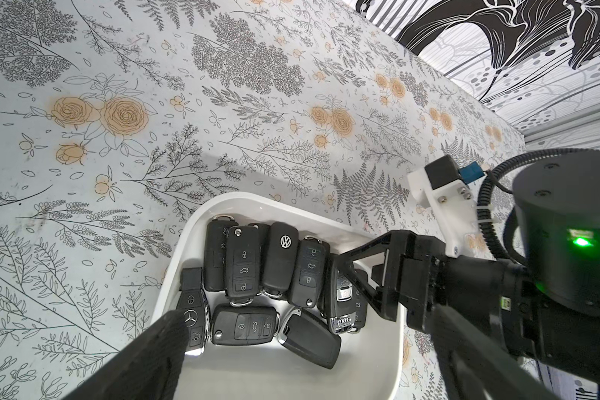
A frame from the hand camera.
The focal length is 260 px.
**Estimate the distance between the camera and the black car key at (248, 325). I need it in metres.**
Approximately 0.25m.

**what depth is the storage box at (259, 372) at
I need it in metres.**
Approximately 0.26m.

